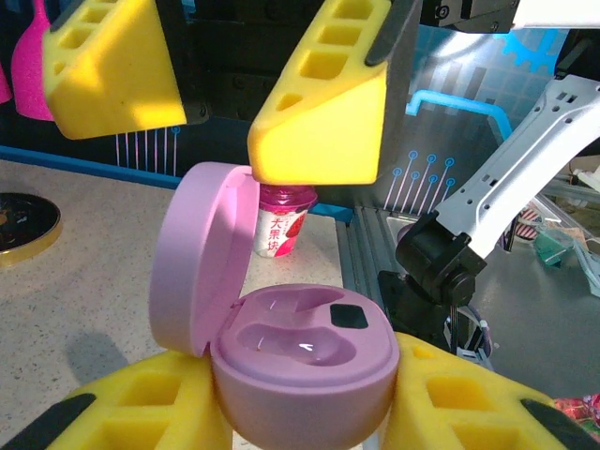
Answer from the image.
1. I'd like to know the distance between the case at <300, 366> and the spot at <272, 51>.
0.132 meters.
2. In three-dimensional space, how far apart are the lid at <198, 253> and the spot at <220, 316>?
0.029 meters.
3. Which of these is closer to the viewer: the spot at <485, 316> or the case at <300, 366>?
The case at <300, 366>.
